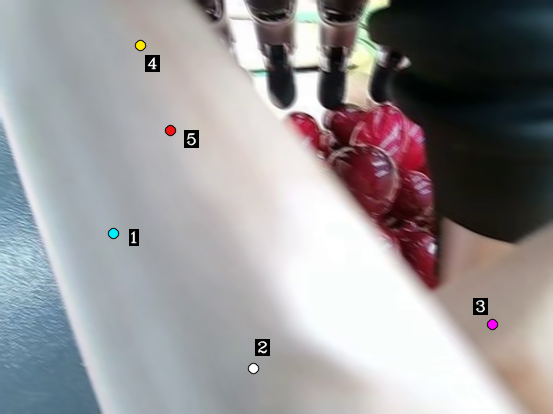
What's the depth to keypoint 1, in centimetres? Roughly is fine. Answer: 8 cm
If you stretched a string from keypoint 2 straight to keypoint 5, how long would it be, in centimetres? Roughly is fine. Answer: 5 cm
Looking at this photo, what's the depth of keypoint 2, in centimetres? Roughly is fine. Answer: 6 cm
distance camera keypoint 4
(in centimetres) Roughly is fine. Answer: 8 cm
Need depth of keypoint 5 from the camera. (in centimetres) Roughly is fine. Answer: 8 cm
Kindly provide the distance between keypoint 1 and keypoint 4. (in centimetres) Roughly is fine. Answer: 4 cm
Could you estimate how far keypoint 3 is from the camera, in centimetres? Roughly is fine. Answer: 7 cm
